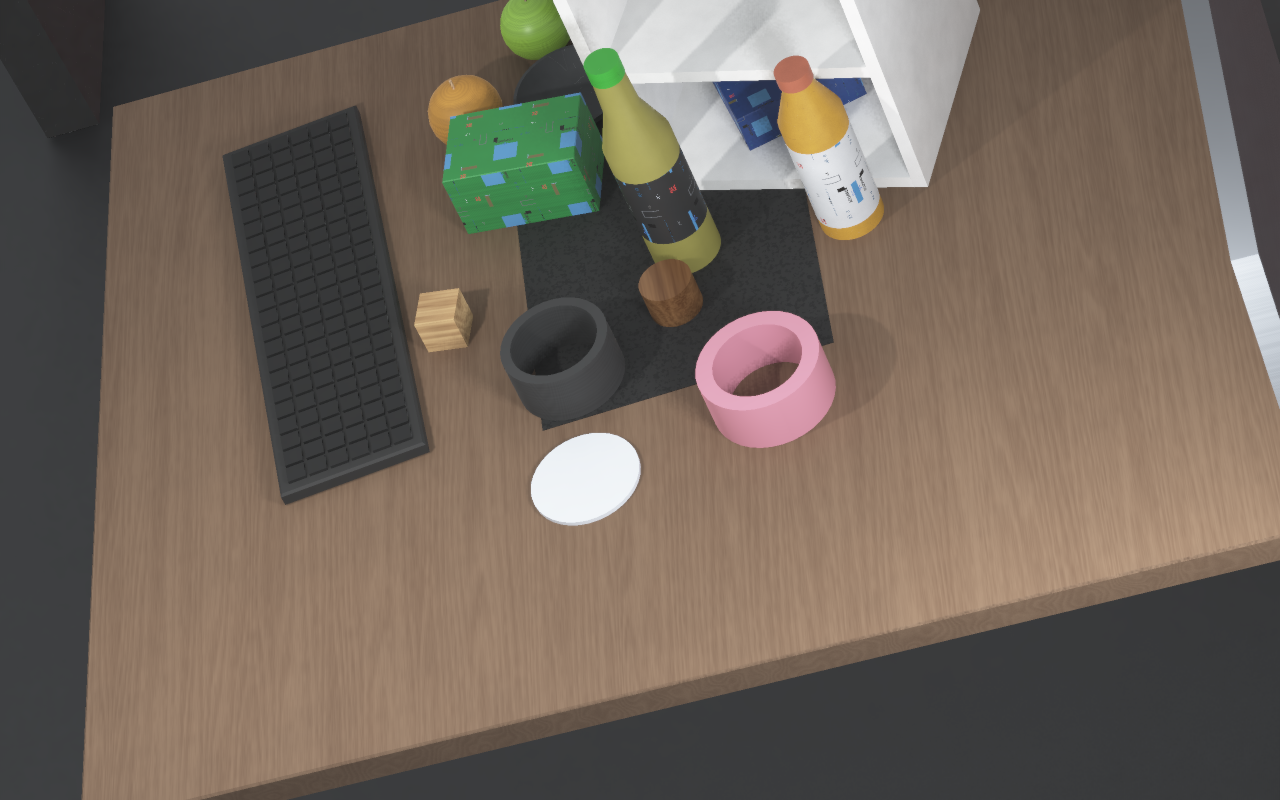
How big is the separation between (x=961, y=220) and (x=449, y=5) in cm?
194.4

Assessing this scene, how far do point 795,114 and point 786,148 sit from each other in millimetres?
172

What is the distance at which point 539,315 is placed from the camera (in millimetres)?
3751

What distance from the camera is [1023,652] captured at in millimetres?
4636

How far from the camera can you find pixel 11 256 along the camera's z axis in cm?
553.3

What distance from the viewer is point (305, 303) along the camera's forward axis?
3891mm

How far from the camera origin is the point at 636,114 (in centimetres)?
367.6

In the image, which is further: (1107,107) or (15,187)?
(15,187)

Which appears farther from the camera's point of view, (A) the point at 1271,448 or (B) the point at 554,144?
(B) the point at 554,144

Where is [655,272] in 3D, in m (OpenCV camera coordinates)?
(0.013, -0.106, 3.755)

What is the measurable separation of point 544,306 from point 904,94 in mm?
347

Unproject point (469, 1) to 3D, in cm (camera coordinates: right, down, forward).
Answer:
(-21.1, -49.3, 557.1)

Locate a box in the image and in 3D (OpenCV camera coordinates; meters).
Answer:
(524, 163), at (-0.098, -0.202, 3.840)

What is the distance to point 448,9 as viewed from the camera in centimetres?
557.3

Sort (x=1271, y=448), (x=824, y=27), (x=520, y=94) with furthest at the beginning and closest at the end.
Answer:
1. (x=520, y=94)
2. (x=824, y=27)
3. (x=1271, y=448)

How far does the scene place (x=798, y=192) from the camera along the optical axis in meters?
3.812

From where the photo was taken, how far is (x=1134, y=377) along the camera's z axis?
356.0 cm

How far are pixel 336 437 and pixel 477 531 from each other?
173mm
